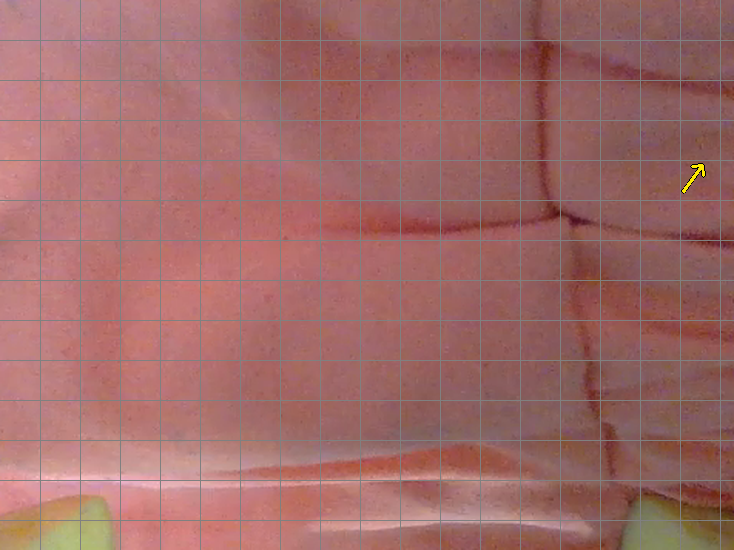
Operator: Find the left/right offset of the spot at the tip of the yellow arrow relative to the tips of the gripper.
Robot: Something like 1.5 inches to the right.
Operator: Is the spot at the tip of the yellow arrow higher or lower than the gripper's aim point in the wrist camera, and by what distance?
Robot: Offset is 2.2 inches up.
